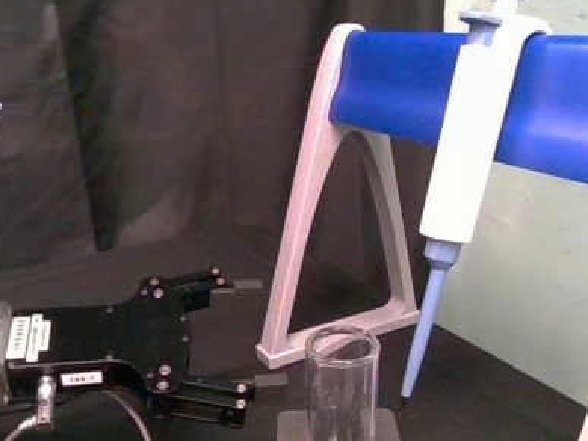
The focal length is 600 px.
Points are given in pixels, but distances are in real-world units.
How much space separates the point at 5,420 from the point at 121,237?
35.6 cm

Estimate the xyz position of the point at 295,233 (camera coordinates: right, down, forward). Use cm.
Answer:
(0.1, 1.1, 48.1)

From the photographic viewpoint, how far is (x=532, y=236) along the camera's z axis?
0.796m

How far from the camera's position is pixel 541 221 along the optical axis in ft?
2.558

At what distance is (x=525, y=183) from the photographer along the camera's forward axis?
2.582 ft

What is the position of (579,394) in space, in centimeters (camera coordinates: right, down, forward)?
(37.9, 23.2, 78.0)

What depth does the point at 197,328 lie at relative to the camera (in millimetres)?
561

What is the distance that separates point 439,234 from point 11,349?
0.234m

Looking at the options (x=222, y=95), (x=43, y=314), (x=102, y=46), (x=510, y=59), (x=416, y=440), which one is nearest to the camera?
(x=510, y=59)

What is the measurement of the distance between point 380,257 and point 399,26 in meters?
0.325

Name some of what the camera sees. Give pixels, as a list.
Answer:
- test tube (340,403)

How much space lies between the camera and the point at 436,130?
1.192ft

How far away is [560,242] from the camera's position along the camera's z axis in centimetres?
76.2

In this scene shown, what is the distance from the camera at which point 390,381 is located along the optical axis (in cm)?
48.9

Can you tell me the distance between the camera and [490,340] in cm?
89.8

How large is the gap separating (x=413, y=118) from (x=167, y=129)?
1.443 feet

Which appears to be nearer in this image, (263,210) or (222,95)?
(222,95)

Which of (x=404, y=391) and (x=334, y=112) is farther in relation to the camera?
(x=334, y=112)
